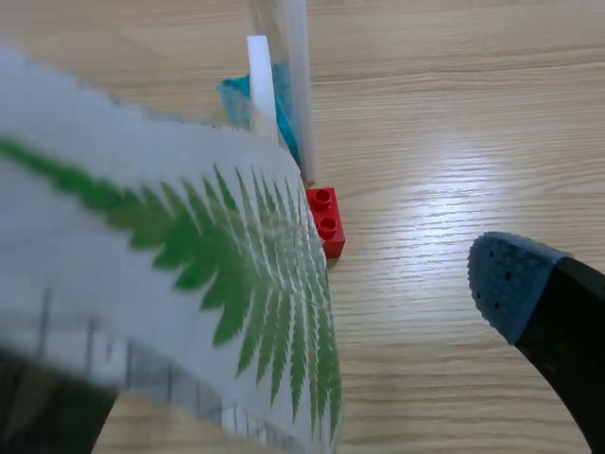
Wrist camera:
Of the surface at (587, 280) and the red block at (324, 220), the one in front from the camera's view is the surface at (587, 280).
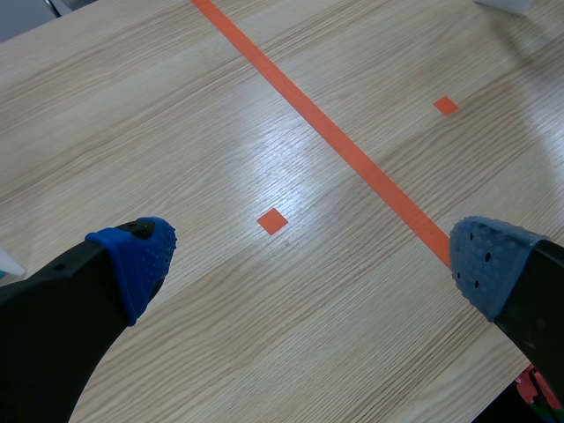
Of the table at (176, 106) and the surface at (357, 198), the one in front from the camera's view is the surface at (357, 198).
